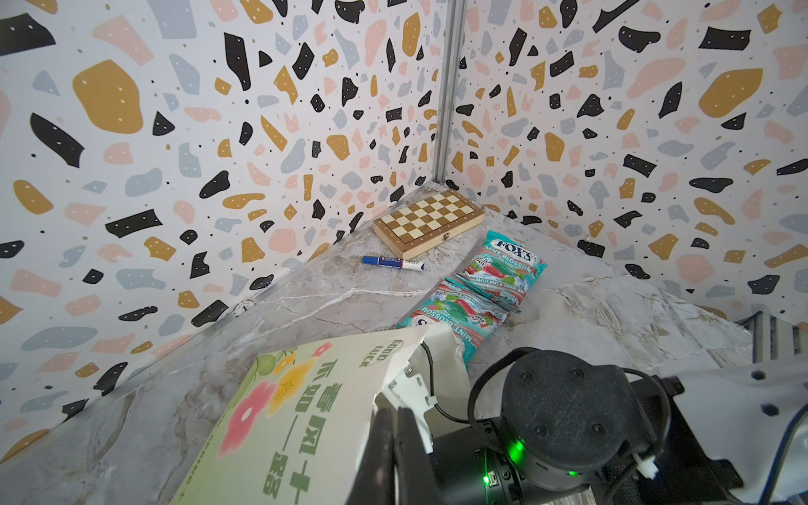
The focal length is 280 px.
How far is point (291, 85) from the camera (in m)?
0.44
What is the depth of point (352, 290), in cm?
55.3
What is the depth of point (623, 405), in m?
0.15
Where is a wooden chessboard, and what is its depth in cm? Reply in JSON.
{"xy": [410, 230], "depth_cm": 62.8}
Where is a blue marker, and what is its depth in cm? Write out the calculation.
Pixel: (371, 260)
Edge pixels: (362, 259), (423, 266)
Apparent span = √((423 - 362)² + (266 - 259)²) = 61 px
Real span ≈ 12.9 cm
Distance from the camera = focal length · real span / apparent span = 280 · 12.9 / 61 = 59.2 cm
